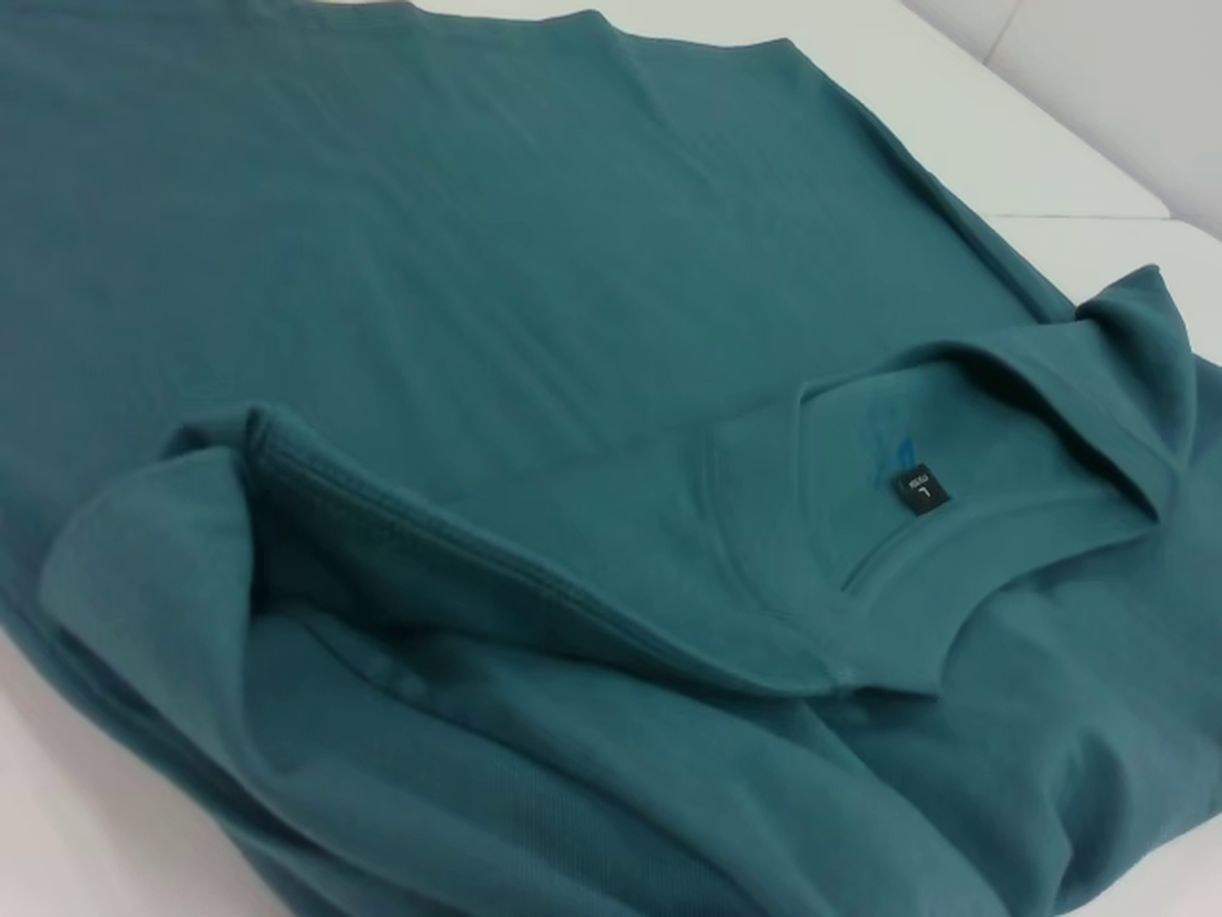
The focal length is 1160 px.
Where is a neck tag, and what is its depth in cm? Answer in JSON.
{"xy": [923, 490], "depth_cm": 38.0}
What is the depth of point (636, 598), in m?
0.29
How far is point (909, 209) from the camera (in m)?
0.59
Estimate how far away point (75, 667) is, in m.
0.22
